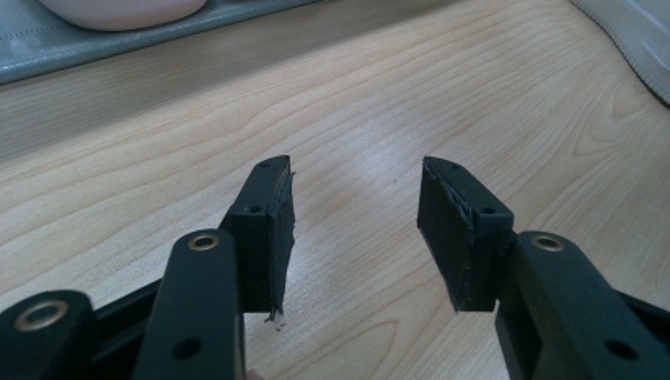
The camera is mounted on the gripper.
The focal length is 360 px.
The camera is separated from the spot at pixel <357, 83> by 226mm.
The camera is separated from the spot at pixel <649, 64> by 307mm.
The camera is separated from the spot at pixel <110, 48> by 188mm.
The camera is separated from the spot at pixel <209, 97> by 193mm.
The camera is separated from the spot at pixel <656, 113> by 289mm.
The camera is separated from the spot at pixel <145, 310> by 70mm.
